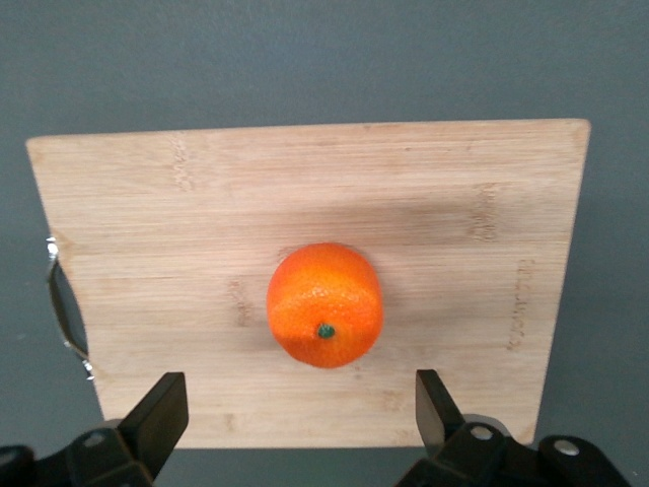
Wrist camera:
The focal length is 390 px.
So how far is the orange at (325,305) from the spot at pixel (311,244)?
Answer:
5.6 cm.
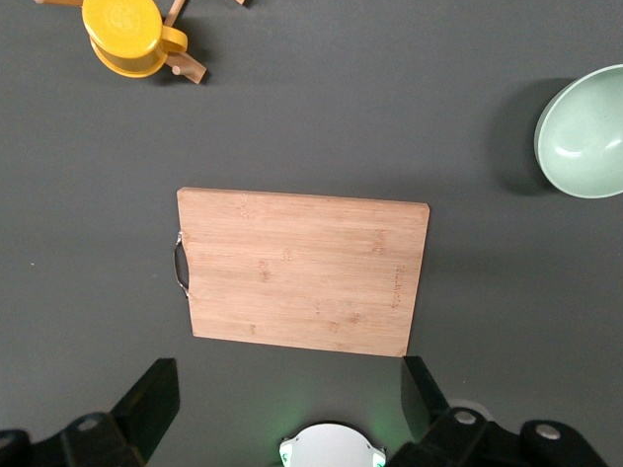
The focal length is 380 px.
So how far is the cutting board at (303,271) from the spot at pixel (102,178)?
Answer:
30.6 cm.
